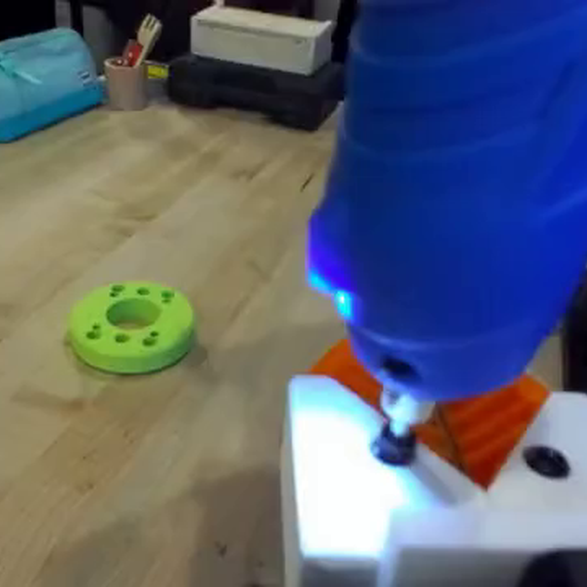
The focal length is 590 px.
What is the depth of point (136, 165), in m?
0.699
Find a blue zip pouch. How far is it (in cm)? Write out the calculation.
Position in the image: (17, 83)
Edge pixels: (10, 40), (30, 132)
Span in pixels = √((30 − 10)² + (132 − 40)²) = 94 px
Real span ≈ 11.2 cm
Distance = focal length × real span / span in pixels = 590 × 11.2 / 94 = 70.3 cm
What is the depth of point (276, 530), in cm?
32.1
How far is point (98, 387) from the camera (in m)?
0.397
